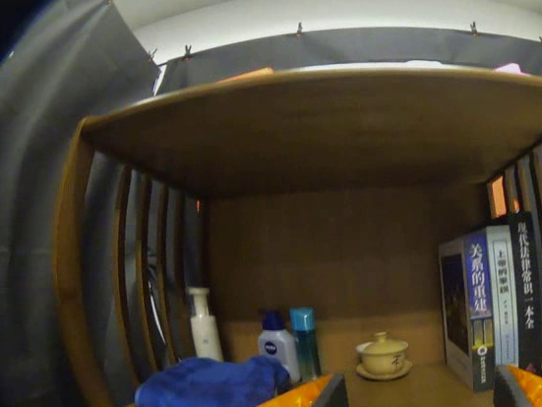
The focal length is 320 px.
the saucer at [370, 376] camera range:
40.7 cm
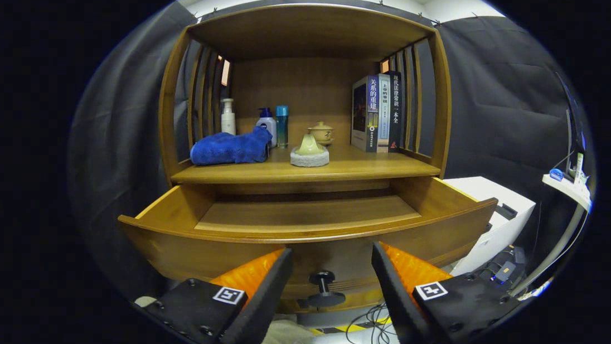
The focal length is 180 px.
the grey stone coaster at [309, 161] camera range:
33.2 cm
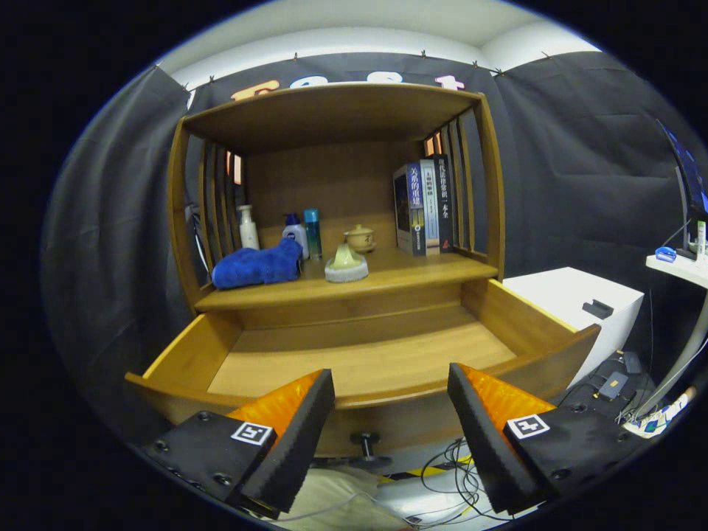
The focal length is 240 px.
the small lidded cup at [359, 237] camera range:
61.8 cm
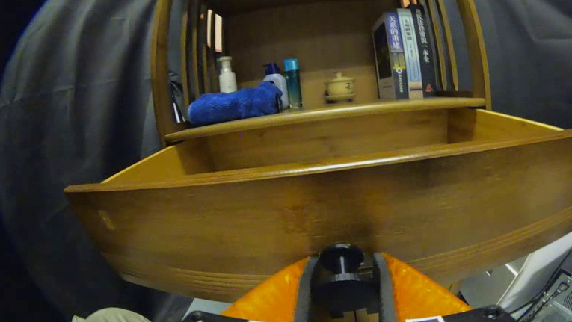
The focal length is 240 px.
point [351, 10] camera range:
57.8 cm
